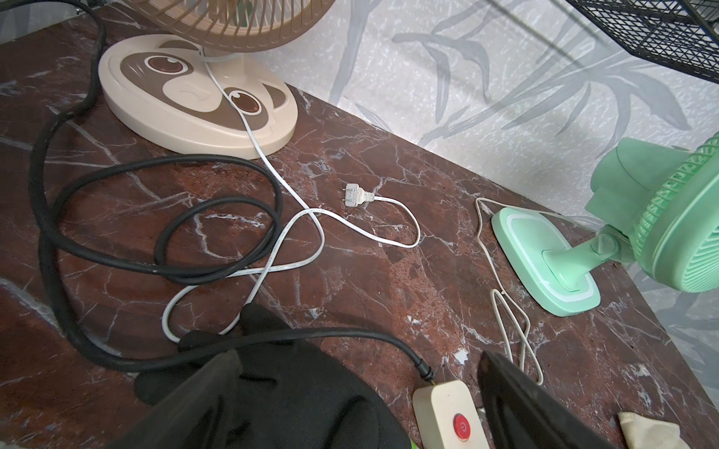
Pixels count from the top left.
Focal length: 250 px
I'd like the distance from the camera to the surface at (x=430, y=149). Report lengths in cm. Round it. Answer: 56 centimeters
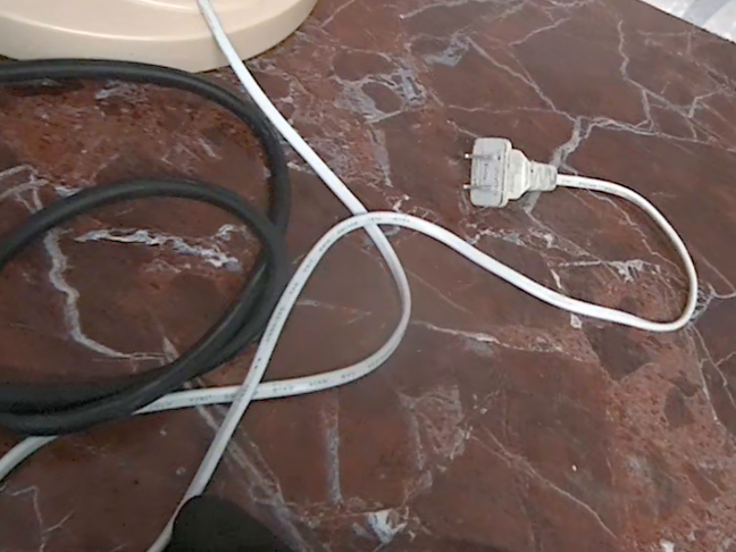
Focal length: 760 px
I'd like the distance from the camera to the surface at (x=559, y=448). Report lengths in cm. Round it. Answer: 29 centimeters
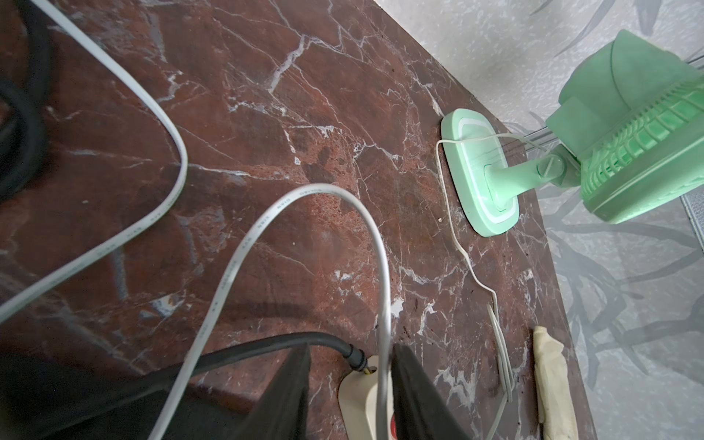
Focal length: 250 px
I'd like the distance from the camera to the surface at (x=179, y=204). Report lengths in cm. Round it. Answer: 14 centimeters
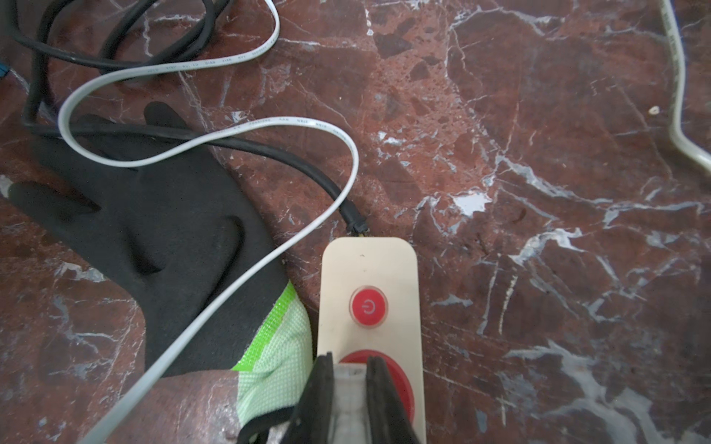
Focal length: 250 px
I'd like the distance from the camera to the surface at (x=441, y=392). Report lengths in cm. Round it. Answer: 13 centimeters
